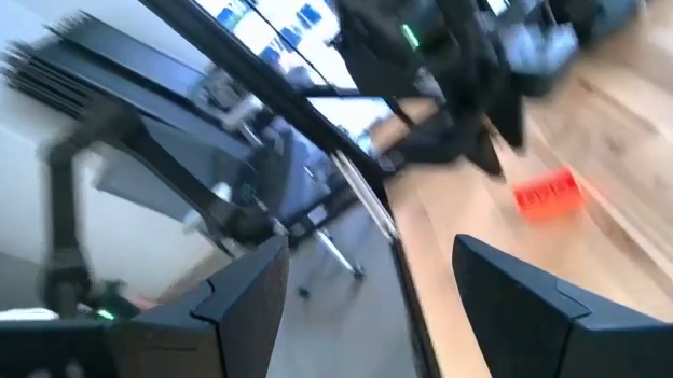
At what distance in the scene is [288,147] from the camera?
167.1 centimetres

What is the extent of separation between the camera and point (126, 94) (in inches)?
94.79

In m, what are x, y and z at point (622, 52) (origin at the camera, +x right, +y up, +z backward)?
(0.356, 0.170, -0.425)

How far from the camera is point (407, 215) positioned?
0.535m

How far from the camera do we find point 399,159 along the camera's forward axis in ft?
1.947

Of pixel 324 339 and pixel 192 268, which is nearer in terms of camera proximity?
pixel 324 339

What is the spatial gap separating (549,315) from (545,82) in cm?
26.9

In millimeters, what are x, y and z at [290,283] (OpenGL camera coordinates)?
(-267, -557, -2063)

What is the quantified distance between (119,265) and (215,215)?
3.058 m

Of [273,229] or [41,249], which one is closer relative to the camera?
[273,229]

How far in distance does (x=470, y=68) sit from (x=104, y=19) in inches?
126.86

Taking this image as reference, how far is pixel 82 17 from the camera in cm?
257.5

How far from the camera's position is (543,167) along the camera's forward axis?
0.419m

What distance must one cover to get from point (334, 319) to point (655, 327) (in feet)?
5.675

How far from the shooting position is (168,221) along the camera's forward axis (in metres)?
2.859

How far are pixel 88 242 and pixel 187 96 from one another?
1485 mm

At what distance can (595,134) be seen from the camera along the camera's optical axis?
39.5 centimetres

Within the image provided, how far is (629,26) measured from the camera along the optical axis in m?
0.438

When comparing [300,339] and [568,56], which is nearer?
[568,56]

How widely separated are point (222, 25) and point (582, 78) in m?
0.461

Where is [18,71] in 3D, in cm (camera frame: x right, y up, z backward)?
(-199.5, 73.9, -221.9)

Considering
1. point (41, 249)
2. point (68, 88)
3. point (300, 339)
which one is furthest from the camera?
point (41, 249)

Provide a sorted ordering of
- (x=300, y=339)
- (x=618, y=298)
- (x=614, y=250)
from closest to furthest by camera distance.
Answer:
(x=618, y=298)
(x=614, y=250)
(x=300, y=339)
